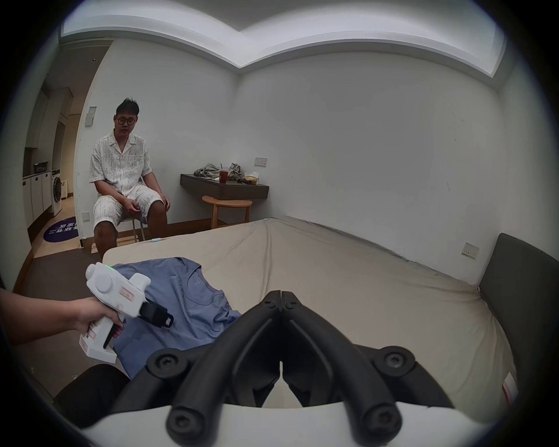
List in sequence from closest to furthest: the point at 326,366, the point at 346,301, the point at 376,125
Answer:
1. the point at 326,366
2. the point at 346,301
3. the point at 376,125

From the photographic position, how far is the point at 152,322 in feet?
0.831

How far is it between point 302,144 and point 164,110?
64.85 inches

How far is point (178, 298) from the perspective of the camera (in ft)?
1.338

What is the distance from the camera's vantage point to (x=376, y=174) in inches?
44.48

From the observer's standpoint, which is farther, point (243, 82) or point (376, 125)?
point (243, 82)

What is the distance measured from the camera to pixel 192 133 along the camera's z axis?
5.592ft

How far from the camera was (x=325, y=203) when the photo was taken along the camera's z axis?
142.6cm

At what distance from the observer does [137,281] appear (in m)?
0.269

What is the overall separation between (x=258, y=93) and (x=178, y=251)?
2.019 meters

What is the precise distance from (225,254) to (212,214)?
601 millimetres

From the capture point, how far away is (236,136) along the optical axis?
1.955 meters

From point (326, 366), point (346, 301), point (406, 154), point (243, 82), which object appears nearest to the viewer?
point (326, 366)

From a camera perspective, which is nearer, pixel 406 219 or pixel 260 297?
pixel 260 297

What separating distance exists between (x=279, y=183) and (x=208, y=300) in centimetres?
140.5

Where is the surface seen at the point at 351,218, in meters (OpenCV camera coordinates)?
(0.603, -0.049, 1.306)

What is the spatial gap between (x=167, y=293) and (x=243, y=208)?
1.423 meters

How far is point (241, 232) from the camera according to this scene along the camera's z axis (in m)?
1.044

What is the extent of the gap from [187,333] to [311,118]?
1737 mm

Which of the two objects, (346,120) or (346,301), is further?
(346,120)

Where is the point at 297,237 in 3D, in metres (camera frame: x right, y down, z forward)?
(0.124, 0.089, 1.126)

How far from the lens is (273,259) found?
0.778 m

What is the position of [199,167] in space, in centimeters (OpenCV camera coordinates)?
(-105.4, -75.5, 196.3)
